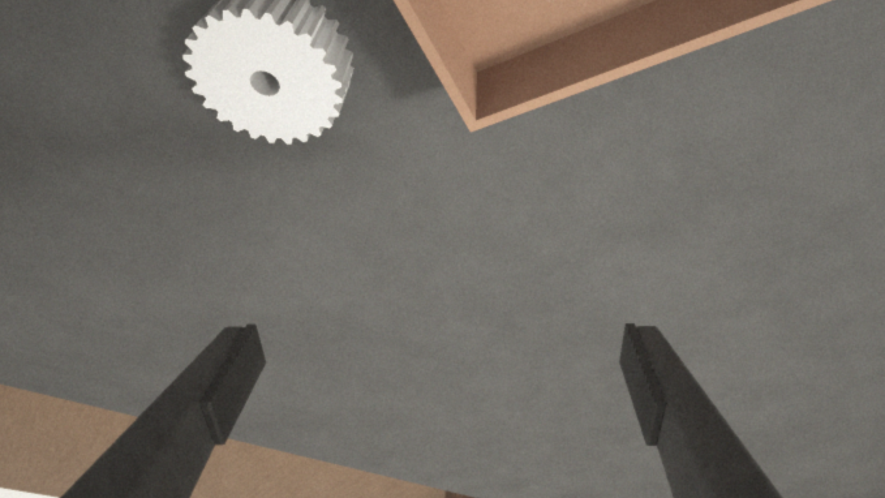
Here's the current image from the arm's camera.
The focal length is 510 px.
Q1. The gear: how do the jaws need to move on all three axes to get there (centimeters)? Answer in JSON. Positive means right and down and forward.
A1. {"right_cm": -5.8, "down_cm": -5.1, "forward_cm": 8.0}

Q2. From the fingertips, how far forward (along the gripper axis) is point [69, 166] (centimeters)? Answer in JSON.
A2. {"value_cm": 12.2}

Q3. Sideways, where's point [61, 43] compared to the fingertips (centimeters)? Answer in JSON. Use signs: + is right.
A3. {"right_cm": -14.8}

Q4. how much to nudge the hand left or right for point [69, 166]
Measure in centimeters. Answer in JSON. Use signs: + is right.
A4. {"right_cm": -18.0}

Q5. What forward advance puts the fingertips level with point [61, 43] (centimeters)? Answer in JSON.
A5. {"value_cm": 10.4}

